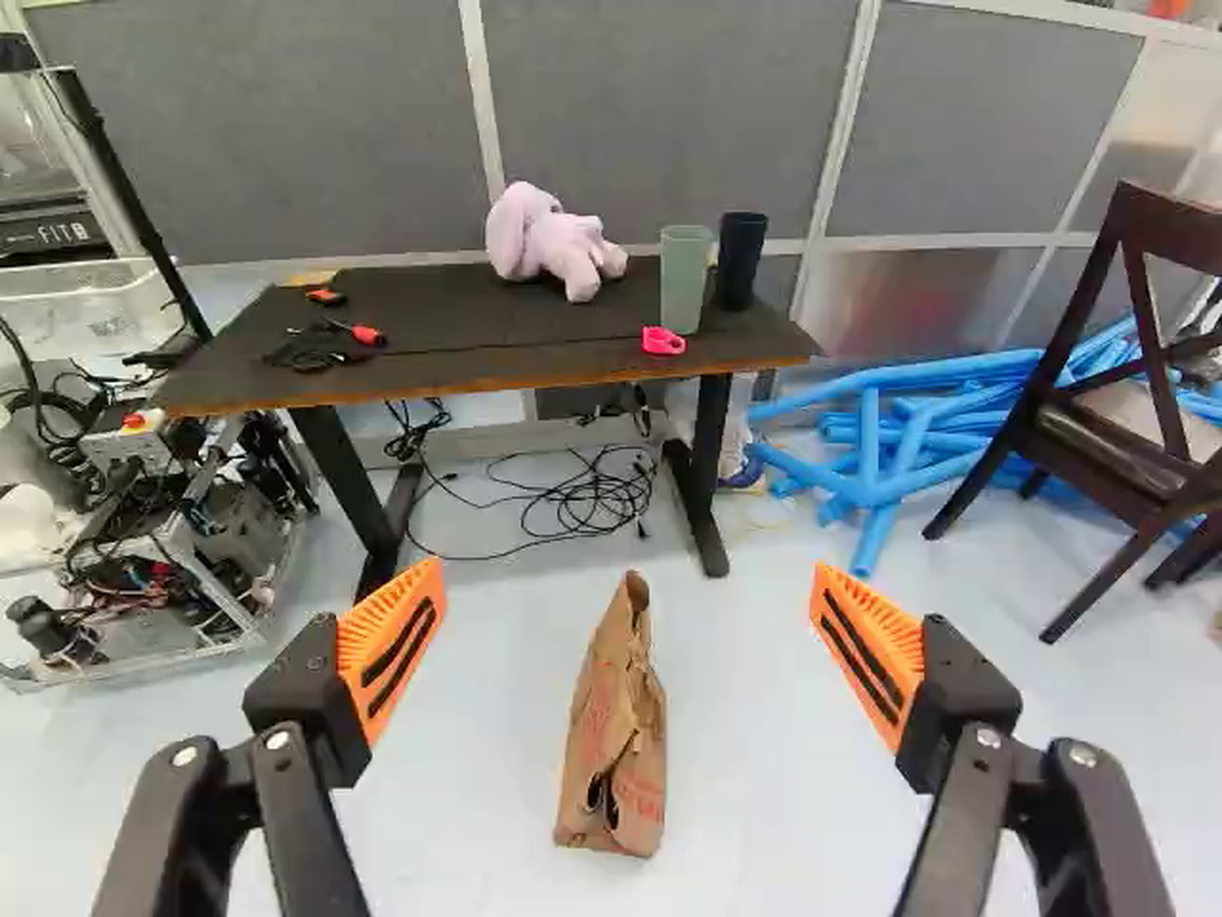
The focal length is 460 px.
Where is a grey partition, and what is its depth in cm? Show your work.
Pixel: (669, 113)
Edge pixels: (499, 121), (831, 121)
Span in the image = 831 − 499 = 332 px
Actual span ≈ 80.3 cm
Distance from the camera = focal length × actual span / span in the image = 460 × 80.3 / 332 = 111.3 cm
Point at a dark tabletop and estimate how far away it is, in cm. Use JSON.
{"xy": [442, 306], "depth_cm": 95.5}
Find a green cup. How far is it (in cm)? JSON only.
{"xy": [684, 279], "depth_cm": 78.7}
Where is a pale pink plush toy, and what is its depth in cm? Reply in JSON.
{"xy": [552, 245], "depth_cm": 96.0}
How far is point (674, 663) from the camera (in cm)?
104.9
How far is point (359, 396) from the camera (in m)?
0.710
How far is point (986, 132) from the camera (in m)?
1.182
